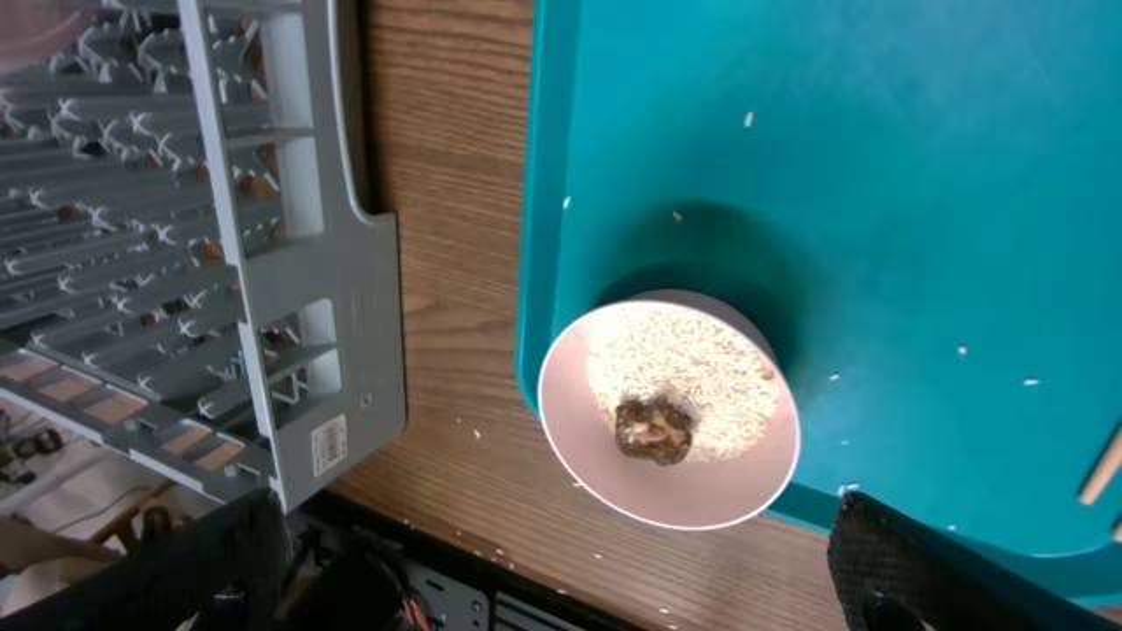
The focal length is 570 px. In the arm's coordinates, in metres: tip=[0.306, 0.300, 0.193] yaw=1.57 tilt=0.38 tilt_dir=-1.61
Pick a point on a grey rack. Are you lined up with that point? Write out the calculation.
Grey rack: at (351, 279)
Where the gripper would land: (718, 230)
Offset right in the image ≈ -0.194 m
Offset up in the image ≈ -0.042 m
Image right, in the arm's axes = (cos(yaw), sin(yaw)) = (cos(1.57), sin(1.57)) = (0.001, 1.000)
Image up, in the arm's axes = (-sin(yaw), cos(yaw)) = (-1.000, 0.001)
Move = offset right × image right + offset up × image up = -0.194 × (0.001, 1.000) + (-0.042) × (-1.000, 0.001) = (0.042, -0.194) m
Target = tip + move = (0.306, 0.300) + (0.042, -0.194) = (0.348, 0.106) m
Distance to move = √(0.042² + (-0.194)²) = 0.198 m
Lined up (within 0.02 m)? 0.198 ≥ 0.02, so no
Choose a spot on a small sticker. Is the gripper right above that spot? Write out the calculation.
Small sticker: at (330, 449)
Where the gripper would land: (718, 230)
Offset right in the image ≈ -0.204 m
Offset up in the image ≈ -0.143 m
Image right, in the arm's axes = (cos(yaw), sin(yaw)) = (cos(1.57), sin(1.57)) = (0.001, 1.000)
Image up, in the arm's axes = (-sin(yaw), cos(yaw)) = (-1.000, 0.001)
Move = offset right × image right + offset up × image up = -0.204 × (0.001, 1.000) + (-0.143) × (-1.000, 0.001) = (0.143, -0.204) m
Target = tip + move = (0.306, 0.300) + (0.143, -0.204) = (0.449, 0.096) m
Distance to move = √(0.143² + (-0.204)²) = 0.249 m
Lined up (within 0.02 m)? 0.249 ≥ 0.02, so no
